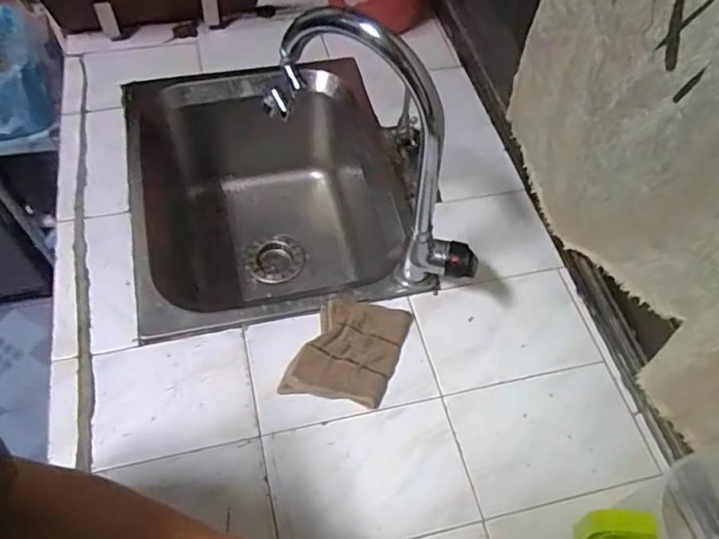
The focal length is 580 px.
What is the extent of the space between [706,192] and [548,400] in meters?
0.293

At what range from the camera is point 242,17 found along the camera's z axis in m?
1.106

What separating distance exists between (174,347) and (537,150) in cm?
56.0

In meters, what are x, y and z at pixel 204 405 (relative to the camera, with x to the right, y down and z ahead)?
(-0.185, 0.163, 0.681)

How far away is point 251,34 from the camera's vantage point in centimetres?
102.7

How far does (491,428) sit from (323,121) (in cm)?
60.9

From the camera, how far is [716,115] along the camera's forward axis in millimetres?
515

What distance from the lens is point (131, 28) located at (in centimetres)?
102.6

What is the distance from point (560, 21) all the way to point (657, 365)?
16.50 inches

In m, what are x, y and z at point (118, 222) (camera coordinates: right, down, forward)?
(-0.344, -0.066, 0.826)

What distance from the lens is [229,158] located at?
3.639ft

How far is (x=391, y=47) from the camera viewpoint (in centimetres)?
56.5

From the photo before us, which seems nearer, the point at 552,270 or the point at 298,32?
the point at 298,32

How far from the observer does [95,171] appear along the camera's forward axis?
0.860m

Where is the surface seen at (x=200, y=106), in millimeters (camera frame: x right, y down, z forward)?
(-269, -273, 990)

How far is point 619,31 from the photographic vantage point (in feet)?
1.991

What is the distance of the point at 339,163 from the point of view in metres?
1.081

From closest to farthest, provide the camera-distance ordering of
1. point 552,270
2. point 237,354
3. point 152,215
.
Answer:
point 237,354, point 552,270, point 152,215

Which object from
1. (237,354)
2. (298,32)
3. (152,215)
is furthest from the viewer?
(152,215)

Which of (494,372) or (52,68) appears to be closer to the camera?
(494,372)

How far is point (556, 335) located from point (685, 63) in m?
0.357

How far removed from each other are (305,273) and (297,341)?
12.88 inches

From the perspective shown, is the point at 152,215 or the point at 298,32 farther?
the point at 152,215
